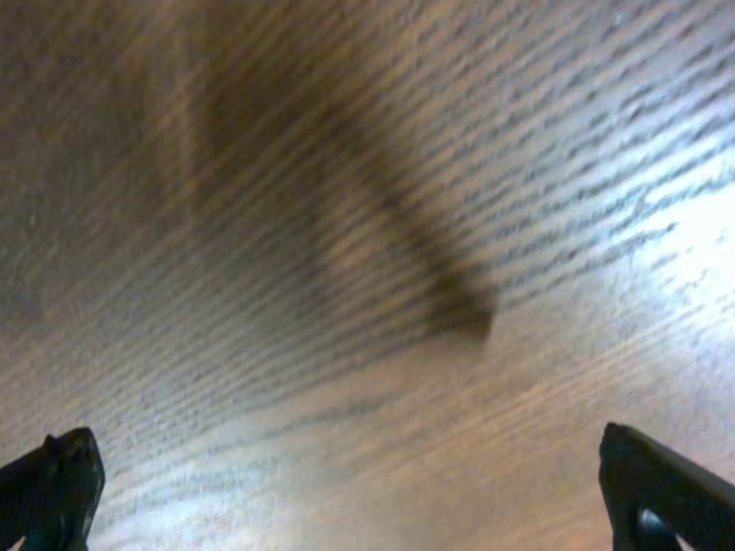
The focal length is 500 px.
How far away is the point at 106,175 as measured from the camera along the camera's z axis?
9.7 cm

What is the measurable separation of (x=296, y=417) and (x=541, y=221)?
0.256 feet

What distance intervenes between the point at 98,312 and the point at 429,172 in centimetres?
8.3

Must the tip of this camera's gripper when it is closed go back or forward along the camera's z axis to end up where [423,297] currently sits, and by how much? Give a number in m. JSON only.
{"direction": "forward", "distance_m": 0.018}

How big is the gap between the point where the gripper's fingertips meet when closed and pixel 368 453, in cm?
4.7

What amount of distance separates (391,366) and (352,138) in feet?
0.186

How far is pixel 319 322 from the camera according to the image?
0.116 m

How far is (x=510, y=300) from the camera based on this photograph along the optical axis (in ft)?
0.372

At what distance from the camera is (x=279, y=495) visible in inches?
5.83

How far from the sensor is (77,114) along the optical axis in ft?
0.299

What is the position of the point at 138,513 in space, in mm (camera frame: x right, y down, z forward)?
(-73, 76, 154)

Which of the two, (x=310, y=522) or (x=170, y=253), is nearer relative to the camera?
(x=170, y=253)

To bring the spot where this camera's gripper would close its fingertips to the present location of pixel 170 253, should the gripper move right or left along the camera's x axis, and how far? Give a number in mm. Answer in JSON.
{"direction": "left", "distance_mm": 37}

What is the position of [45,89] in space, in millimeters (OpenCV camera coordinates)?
(-60, -35, 89)

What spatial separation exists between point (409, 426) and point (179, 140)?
0.091m

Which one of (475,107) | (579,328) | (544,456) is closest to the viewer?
(475,107)

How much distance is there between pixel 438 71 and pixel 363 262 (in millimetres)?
41

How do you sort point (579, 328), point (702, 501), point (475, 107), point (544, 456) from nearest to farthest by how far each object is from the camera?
point (702, 501), point (475, 107), point (579, 328), point (544, 456)

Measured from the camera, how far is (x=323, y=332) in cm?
11.8

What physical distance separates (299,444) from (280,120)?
0.289ft

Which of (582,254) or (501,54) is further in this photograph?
(582,254)

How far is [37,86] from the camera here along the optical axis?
0.089m

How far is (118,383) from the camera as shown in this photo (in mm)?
126

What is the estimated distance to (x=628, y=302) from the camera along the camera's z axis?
0.114 m

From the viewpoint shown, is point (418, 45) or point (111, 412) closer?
point (418, 45)

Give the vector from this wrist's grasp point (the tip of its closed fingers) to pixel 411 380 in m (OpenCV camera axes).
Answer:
(0.017, -0.008, 0.030)

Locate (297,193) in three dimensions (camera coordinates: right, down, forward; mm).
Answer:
(-14, -17, 100)
